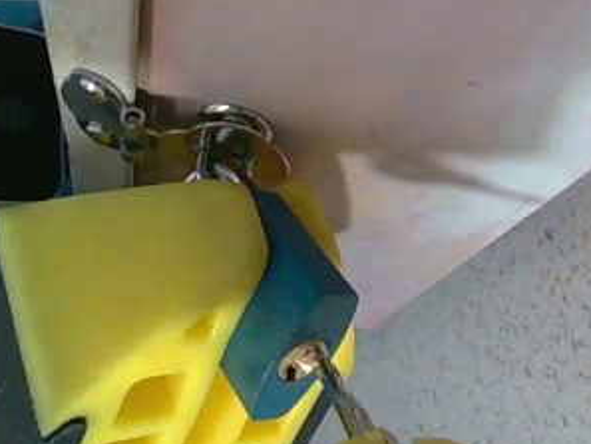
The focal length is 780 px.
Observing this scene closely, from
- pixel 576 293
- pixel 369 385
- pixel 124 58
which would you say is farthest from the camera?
pixel 369 385

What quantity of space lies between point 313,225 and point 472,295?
0.661 ft

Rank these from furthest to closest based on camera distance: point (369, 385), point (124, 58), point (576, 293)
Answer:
point (369, 385), point (576, 293), point (124, 58)

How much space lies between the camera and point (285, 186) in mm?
123

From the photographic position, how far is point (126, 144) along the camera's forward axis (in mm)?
129

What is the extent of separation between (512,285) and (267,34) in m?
0.195

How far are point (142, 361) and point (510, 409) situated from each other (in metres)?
0.209

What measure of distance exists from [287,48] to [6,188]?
0.320ft

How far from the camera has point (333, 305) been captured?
0.106 metres

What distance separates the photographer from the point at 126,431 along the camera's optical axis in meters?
0.116

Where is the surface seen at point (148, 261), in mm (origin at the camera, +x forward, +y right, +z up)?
(111, -20, -5)

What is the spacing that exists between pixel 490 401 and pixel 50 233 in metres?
0.225

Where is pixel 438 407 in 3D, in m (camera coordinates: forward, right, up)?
(0.350, 0.065, -0.084)

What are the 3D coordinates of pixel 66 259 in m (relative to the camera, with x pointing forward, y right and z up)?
(0.112, -0.031, -0.005)

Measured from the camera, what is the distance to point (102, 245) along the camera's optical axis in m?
0.112

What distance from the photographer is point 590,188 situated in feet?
0.739

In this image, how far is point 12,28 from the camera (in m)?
0.187

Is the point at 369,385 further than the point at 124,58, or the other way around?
the point at 369,385

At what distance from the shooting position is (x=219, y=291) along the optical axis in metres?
0.109

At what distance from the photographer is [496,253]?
286 mm

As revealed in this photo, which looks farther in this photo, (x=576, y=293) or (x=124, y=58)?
(x=576, y=293)

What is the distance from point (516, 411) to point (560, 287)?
5.9cm
